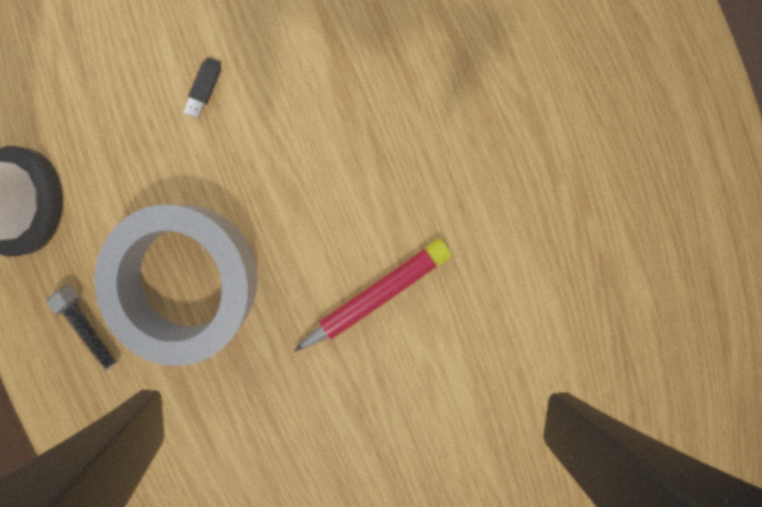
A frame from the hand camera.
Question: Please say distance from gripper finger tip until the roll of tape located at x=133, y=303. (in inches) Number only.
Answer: 10.8

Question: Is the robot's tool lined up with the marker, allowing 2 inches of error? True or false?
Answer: true

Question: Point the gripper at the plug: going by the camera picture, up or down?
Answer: up

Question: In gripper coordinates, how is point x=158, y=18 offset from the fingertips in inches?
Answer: left: 5.6; up: 7.9; forward: 10.3

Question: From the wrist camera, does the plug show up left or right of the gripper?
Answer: left

